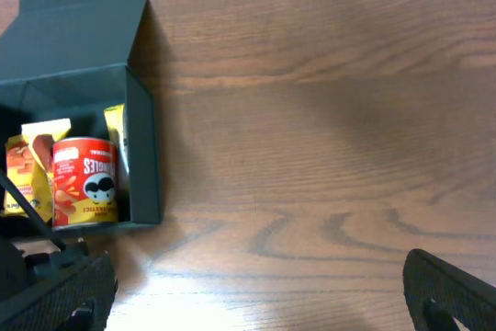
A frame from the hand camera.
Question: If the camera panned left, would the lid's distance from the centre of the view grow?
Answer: No.

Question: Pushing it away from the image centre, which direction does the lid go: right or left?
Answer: Left.

